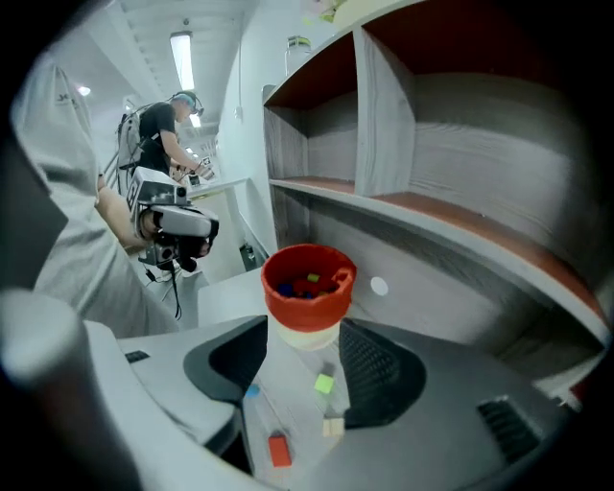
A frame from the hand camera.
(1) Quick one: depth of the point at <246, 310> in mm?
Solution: The depth is 398 mm.
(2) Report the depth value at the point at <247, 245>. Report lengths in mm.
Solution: Depth: 1374 mm.
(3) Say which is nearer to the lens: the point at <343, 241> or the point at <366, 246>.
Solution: The point at <366, 246> is closer.
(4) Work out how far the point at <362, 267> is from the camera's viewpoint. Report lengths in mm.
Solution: It's roughly 359 mm from the lens.
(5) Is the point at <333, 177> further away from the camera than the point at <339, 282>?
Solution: Yes.
